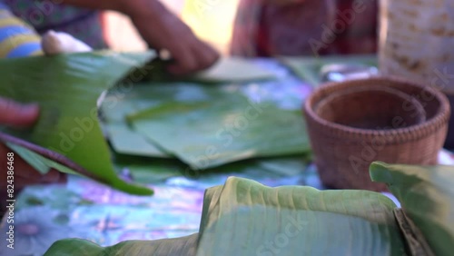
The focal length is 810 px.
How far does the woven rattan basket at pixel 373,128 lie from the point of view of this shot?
1.140 m.
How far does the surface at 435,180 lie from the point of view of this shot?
0.791 m.
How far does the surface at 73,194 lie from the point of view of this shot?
1.113 m.
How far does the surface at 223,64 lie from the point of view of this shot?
1.520 m.
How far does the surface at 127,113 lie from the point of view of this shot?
1.341 m.
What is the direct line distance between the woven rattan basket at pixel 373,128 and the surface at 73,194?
0.431 m.
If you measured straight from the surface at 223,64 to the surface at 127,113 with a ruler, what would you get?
0.258 m.
